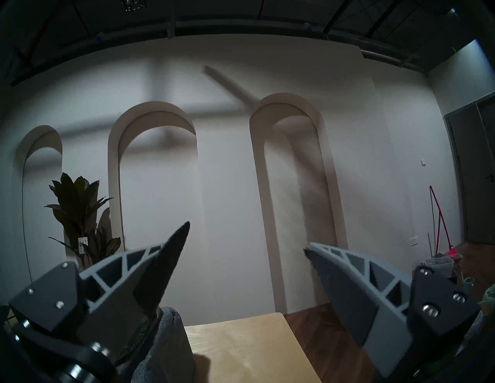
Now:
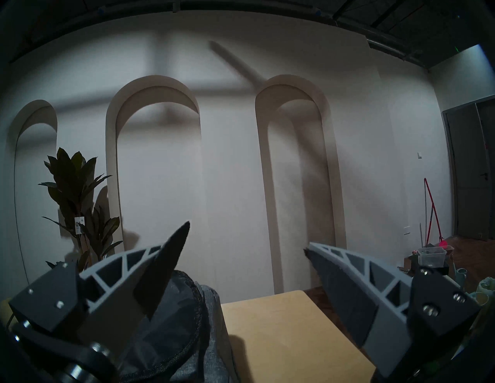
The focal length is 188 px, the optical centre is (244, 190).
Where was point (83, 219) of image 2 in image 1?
[87, 239]
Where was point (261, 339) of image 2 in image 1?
[227, 360]
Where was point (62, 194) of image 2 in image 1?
[66, 215]
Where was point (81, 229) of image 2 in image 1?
[84, 248]
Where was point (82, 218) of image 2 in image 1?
[85, 238]
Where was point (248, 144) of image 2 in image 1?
[244, 163]
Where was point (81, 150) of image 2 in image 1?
[83, 175]
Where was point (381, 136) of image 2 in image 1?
[379, 147]
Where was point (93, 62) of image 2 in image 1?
[95, 90]
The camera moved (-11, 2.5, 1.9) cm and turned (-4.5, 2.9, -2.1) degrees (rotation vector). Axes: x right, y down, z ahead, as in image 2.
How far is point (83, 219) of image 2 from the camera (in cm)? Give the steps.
Match in image 1: (87, 239)
Lens distortion: too large to triangulate
Depth by eye ~ 122.9 cm
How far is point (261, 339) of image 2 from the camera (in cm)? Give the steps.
Match in image 1: (227, 360)
Lens distortion: too large to triangulate
Depth by eye ~ 38.7 cm
